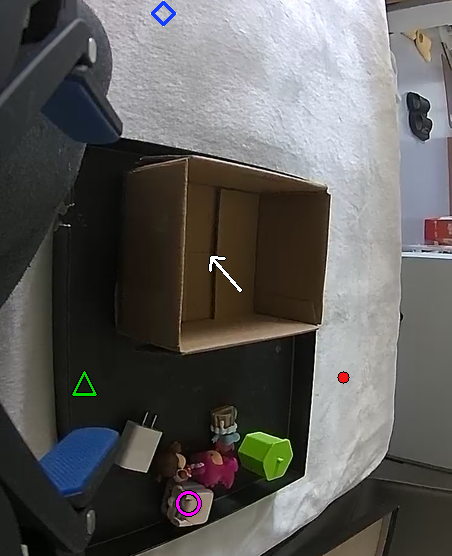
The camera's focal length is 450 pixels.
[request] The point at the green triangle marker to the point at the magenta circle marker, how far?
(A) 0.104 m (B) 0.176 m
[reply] B
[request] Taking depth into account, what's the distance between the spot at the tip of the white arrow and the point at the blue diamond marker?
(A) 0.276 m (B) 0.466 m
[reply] A
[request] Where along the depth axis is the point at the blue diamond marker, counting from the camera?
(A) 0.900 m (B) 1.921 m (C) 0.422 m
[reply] C
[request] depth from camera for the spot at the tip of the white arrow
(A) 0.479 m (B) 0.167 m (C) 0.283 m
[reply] A
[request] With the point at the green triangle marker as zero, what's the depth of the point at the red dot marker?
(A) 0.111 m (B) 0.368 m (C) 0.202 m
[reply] B
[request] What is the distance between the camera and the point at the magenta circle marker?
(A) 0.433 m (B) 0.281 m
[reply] A
